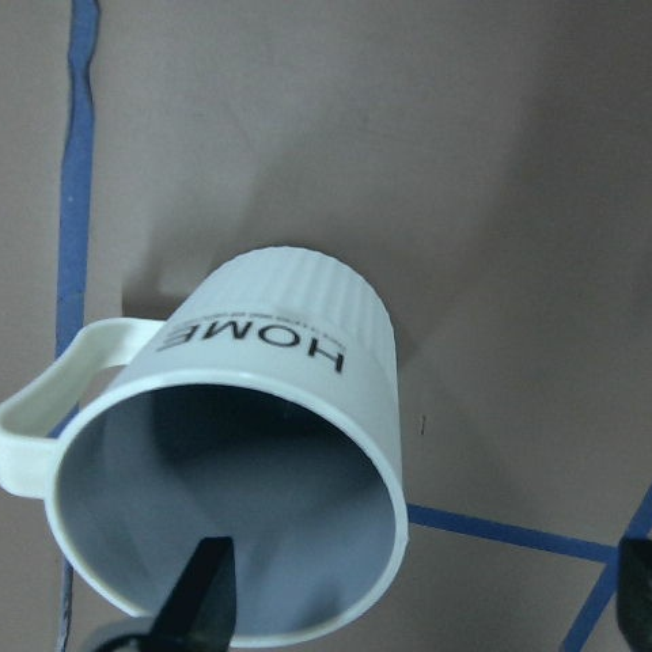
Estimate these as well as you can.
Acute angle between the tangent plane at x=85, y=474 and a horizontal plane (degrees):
87 degrees
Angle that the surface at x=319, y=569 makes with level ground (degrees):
84 degrees
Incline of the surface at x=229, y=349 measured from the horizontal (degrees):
88 degrees
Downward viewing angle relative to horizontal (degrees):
65 degrees
